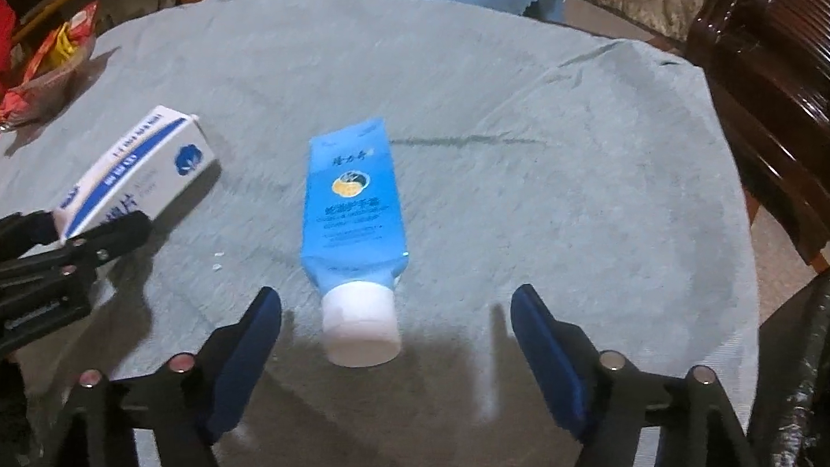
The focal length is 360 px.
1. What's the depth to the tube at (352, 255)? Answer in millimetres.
The tube at (352, 255) sits about 146 millimetres away.
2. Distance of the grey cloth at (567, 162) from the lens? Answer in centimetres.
I'd estimate 17.7 centimetres.
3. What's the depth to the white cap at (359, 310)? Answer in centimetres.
Maybe 11.6 centimetres.
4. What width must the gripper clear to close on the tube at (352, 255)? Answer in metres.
My estimate is 0.046 metres.
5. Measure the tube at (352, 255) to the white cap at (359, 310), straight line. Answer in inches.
Approximately 1.3 inches.
